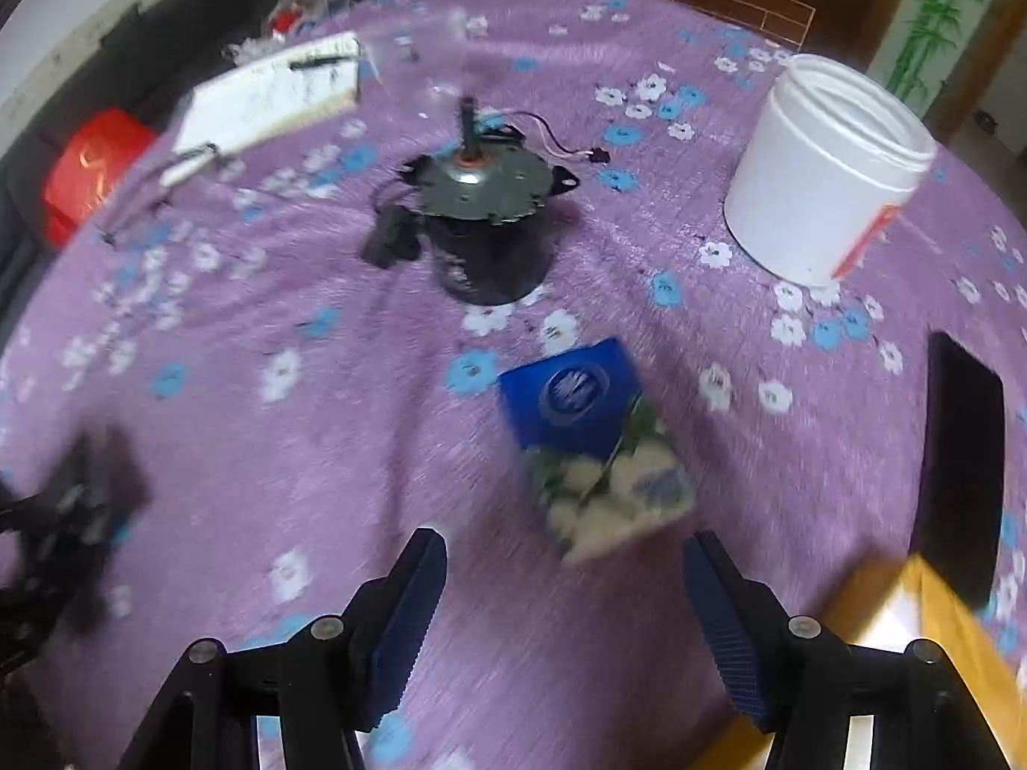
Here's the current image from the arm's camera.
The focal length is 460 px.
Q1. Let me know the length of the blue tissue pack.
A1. 7.3 cm

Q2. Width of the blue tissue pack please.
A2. 5.1 cm

